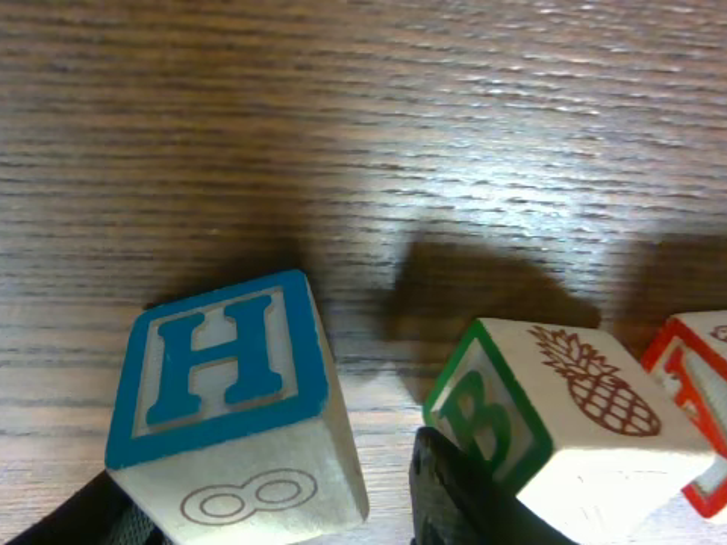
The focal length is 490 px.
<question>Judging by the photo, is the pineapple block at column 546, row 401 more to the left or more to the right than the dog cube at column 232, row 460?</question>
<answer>Right.</answer>
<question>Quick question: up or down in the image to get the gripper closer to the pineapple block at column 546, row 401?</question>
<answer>Up.</answer>
